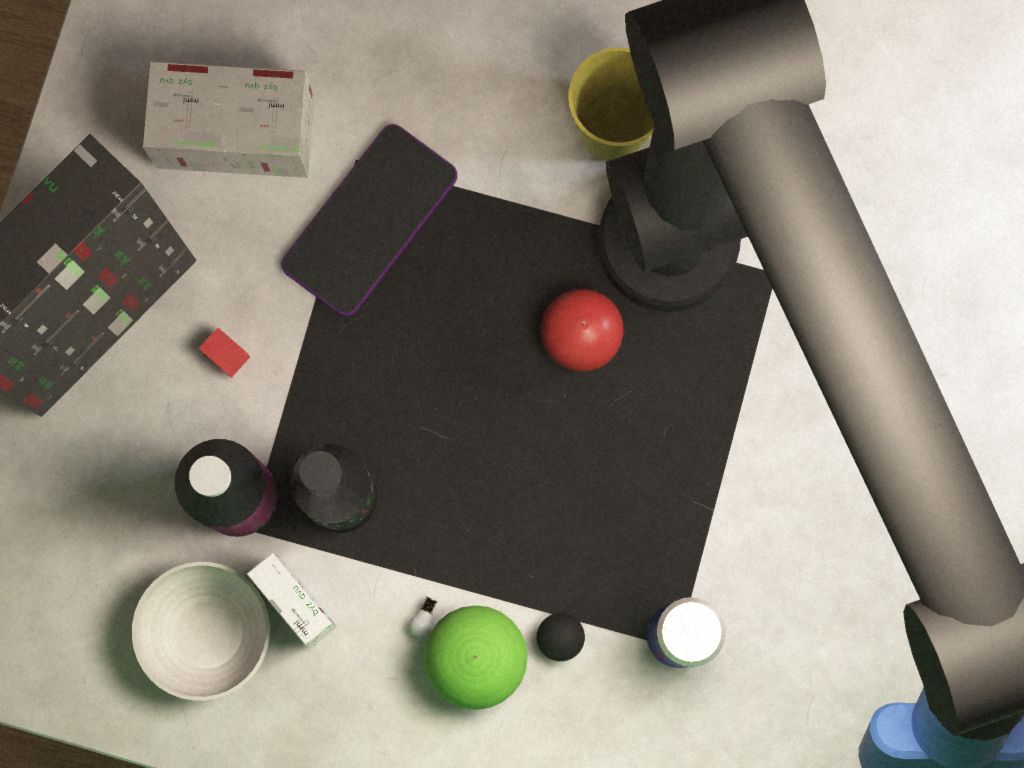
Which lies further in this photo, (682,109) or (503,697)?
(503,697)

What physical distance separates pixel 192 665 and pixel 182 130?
0.439 metres

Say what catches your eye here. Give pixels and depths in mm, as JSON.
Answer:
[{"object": "bottle", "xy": [334, 488], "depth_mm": 1684}, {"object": "bowl", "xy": [200, 631], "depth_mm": 1881}]

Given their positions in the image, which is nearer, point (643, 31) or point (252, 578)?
point (643, 31)

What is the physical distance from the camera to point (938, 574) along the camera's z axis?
1449 mm

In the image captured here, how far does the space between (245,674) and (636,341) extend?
42.6 cm

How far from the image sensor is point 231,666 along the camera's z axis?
1873mm

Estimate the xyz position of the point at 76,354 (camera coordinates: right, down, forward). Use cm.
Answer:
(-35.2, -2.4, 184.3)

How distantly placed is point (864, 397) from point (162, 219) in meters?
0.600

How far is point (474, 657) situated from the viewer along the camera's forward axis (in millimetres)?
1797

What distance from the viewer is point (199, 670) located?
187.5 centimetres

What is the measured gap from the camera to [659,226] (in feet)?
5.579

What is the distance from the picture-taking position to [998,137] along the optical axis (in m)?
1.944

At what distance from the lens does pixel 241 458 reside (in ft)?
5.768

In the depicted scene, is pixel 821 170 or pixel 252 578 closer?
pixel 821 170

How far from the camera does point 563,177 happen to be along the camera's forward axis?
1.937 meters

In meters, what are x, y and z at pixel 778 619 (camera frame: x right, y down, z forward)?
(0.221, 0.195, 1.890)

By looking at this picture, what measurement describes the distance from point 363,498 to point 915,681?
49.1 cm
